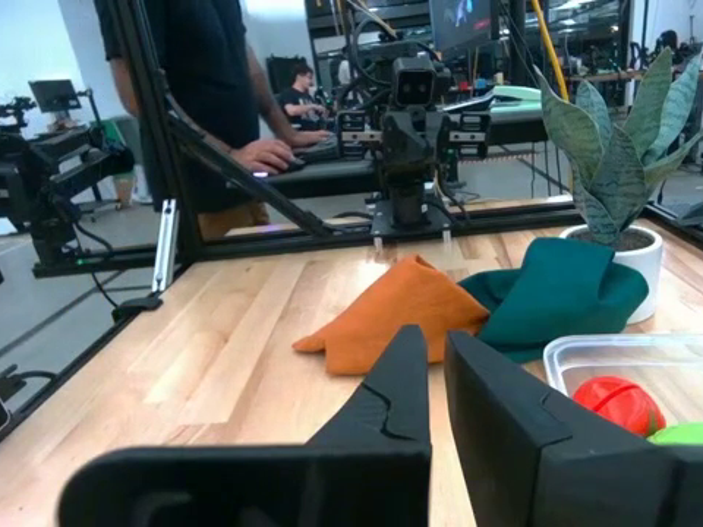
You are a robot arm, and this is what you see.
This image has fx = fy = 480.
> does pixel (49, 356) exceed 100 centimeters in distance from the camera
no
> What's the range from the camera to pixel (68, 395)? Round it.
47 centimeters
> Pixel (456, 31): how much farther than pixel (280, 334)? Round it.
60 centimeters
